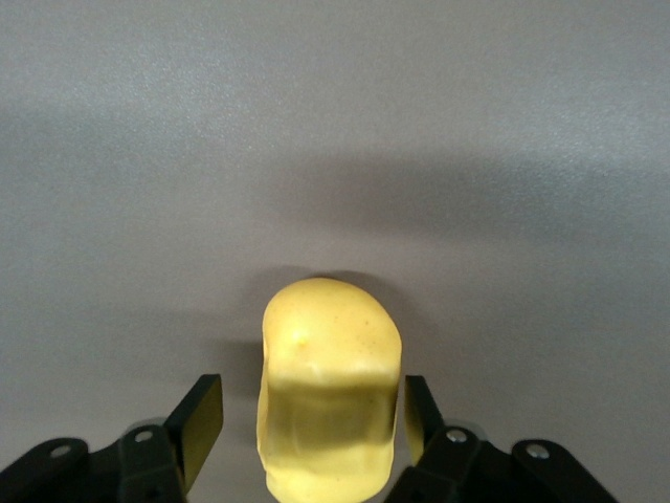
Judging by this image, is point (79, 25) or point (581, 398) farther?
point (581, 398)

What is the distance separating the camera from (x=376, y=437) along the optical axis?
13.6 centimetres

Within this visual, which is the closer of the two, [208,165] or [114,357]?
[208,165]

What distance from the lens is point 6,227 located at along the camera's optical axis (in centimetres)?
15.8

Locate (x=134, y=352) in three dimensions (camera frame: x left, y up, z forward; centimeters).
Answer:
(8.6, -4.1, 16.9)

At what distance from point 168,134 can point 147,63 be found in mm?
25

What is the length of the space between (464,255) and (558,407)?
8.0 cm

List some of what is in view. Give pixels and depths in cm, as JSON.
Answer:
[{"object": "potato", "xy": [328, 392], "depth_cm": 13.0}]

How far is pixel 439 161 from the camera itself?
0.484 feet

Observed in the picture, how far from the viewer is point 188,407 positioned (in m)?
0.130

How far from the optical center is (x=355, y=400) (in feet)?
0.433

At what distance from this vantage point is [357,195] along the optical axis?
15.1 centimetres

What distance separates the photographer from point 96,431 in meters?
0.179

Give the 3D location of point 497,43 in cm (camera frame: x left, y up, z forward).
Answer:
(-5.5, 7.3, 13.7)

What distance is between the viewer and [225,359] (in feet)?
0.555

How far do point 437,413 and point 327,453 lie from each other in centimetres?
3.9

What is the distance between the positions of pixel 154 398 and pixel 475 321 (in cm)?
14.0
